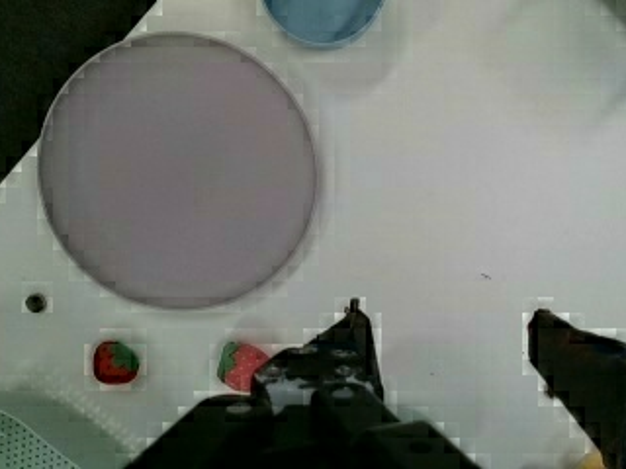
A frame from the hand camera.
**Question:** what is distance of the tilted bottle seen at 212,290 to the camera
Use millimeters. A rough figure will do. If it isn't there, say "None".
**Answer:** None

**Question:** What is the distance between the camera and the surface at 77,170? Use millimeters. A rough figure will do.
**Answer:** 512

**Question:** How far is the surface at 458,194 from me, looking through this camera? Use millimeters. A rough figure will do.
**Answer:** 534

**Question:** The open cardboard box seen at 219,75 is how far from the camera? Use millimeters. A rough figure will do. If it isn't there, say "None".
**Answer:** None

